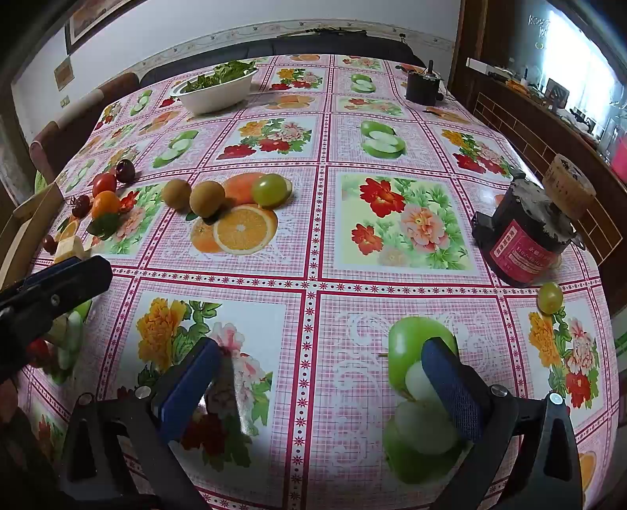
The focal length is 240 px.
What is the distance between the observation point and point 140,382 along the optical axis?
0.094m

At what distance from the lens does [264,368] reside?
0.104 m

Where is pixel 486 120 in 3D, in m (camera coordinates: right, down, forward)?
(0.812, -0.663, 0.808)

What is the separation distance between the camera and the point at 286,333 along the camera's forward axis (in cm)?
11.5

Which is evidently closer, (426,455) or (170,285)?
(426,455)

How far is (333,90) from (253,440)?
46.5 centimetres

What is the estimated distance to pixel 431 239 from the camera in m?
0.151

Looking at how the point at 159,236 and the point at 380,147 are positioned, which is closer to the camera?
the point at 159,236

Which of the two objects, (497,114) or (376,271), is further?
(497,114)

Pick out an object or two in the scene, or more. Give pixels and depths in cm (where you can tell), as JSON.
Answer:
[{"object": "red label", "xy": [526, 239], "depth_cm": 10.1}, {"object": "lone green grape", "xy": [550, 298]}]

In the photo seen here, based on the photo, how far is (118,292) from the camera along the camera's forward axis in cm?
13.0

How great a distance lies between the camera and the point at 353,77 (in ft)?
1.245

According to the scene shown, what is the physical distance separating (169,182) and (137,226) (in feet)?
0.162

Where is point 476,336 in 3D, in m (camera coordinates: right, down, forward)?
(0.090, 0.044, 0.107)

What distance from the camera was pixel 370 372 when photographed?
0.101 metres

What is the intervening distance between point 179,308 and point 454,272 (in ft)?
0.555

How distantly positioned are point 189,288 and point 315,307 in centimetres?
7.7

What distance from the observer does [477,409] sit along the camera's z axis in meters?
0.051
